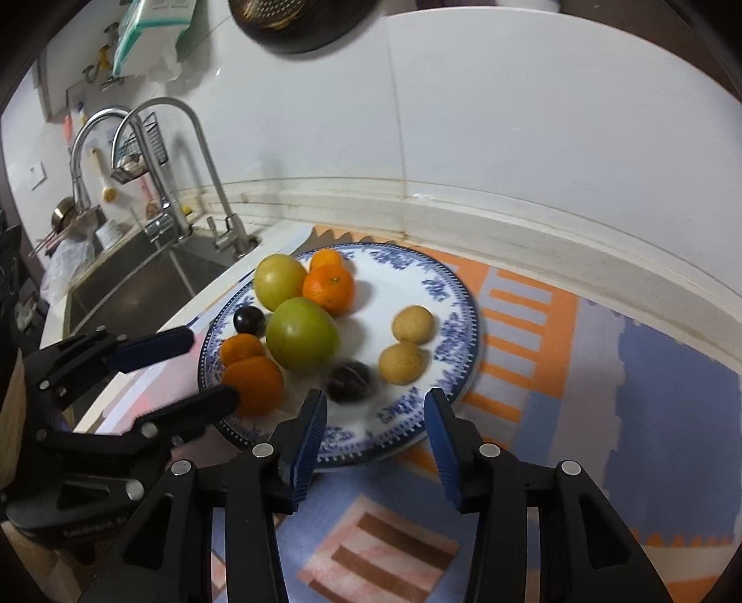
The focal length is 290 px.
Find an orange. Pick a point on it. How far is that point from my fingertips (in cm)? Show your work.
Where the fingertips would meet: at (378, 397), depth: about 12.9 cm
Orange: at (328, 285), depth: about 20.6 cm
Forward = object depth - fingertip depth = 20.6 - 12.9 = 7.7 cm
Right of the fingertips: about -3.5 cm
Down from the fingertips: about -6.1 cm
Distance = sqrt(forward^2 + right^2 + down^2) = sqrt(7.7^2 + (-3.5)^2 + (-6.1)^2) = 10.4 cm
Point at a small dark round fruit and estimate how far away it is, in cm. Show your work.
Position in the image: (348, 381)
Opposite edges: (325, 384), (371, 379)
Size in the image = sqrt((371 - 325)^2 + (384 - 379)^2) = 46 px
Physical size: about 2.7 cm
Distance from the camera = focal length * physical size / size in the image = 290 * 2.7 / 46 = 17.0 cm
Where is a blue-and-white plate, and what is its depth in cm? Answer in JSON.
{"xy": [395, 277], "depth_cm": 24.5}
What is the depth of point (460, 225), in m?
0.26
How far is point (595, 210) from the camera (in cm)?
18.0
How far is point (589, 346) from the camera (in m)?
0.17
